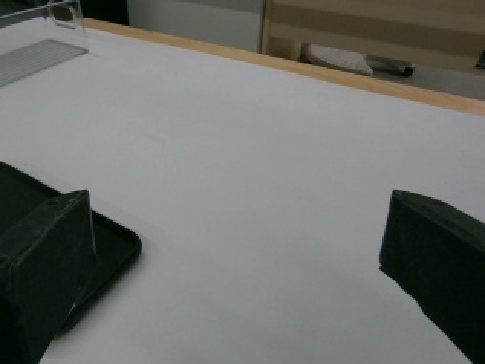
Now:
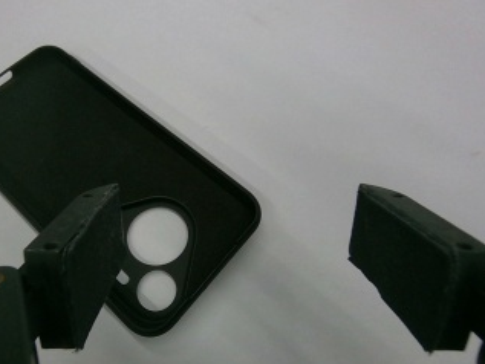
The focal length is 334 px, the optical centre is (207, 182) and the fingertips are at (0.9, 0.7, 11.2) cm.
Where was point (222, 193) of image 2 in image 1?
[114, 239]
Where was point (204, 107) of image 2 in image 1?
[109, 189]
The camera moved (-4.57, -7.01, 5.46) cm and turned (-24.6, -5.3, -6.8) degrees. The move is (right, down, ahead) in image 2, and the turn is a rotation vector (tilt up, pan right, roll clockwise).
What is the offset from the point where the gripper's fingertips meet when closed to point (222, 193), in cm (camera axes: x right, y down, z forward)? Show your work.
In image 1: (114, 239)
Lens distortion: small
With the camera's turn undone = (114, 239) rotated by (24.6, 5.3, 6.8) degrees = (148, 84)
Disparity in y = 84 - 193 = -109 px
Pixels from centre = 84 - 182 = -98 px
Depth = (focal length * move down - pixels from centre * move ahead) / disparity = (334 * (-7.01) - (-98) * 5.46) / (-109) = (-2341.34 - (-535.08)) / (-109) = -1806.26 / (-109) = 16.6 cm
Right of the camera = (x - centre x) * depth / focal length = (222 - 207) * 16.6 / 334 = 0.7 cm
Down from the camera = (y - centre y) * depth / focal length = (193 - 182) * 16.6 / 334 = 0.5 cm
From the fingertips = (right, down, depth) - fingertips = (0.7, 0.5, 16.6) - (0.9, 0.7, 11.2) = (-0.2, -0.2, 5.4) cm
Would the fingertips close on that exact spot? no
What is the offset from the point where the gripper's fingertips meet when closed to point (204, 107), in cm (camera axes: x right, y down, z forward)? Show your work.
In image 1: (109, 189)
Lens distortion: small
With the camera's turn undone = (109, 189) rotated by (24.6, 5.3, 6.8) degrees = (143, 28)
Disparity in y = 28 - 107 = -79 px
Pixels from centre = 28 - 182 = -154 px
Depth = (focal length * move down - pixels from centre * move ahead) / disparity = (334 * (-7.01) - (-154) * 5.46) / (-79) = (-2341.34 - (-840.84)) / (-79) = -1500.5 / (-79) = 19.0 cm
Right of the camera = (x - centre x) * depth / focal length = (204 - 207) * 19.0 / 334 = -0.2 cm
Down from the camera = (y - centre y) * depth / focal length = (107 - 182) * 19.0 / 334 = -4.3 cm
From the fingertips = (right, down, depth) - fingertips = (-0.2, -4.3, 19.0) - (0.9, 0.7, 11.2) = (-1.1, -5.0, 7.8) cm
Would the fingertips close on that exact spot? no
